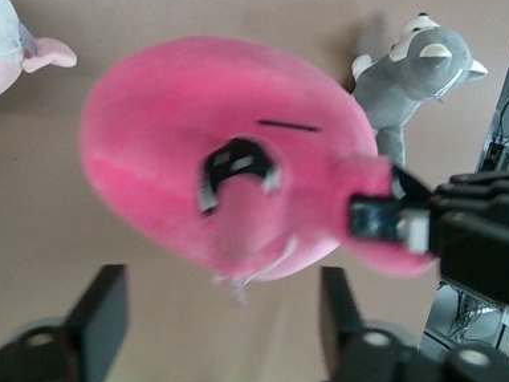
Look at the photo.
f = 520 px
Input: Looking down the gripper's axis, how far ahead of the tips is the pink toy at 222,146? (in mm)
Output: 165 millimetres
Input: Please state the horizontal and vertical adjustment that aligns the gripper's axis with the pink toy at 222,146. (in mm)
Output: 11 millimetres to the left, 28 millimetres up
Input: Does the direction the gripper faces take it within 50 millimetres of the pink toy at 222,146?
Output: yes
